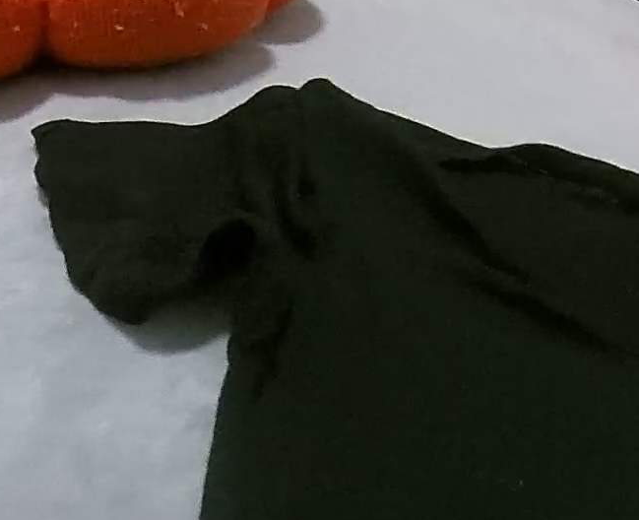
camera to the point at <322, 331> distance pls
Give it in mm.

Maybe 229 millimeters.

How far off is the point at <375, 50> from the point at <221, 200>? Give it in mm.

Roughly 226 millimeters.

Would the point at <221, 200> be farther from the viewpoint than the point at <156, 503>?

yep

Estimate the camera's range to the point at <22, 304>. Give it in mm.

225 millimeters or so.

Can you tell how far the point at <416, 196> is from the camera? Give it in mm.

297 millimeters from the camera.

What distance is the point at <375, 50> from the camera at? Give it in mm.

The point at <375, 50> sits about 458 millimeters away.

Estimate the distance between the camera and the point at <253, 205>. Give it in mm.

It's 275 millimeters away.

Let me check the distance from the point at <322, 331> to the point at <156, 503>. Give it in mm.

About 78 millimeters, straight-line.

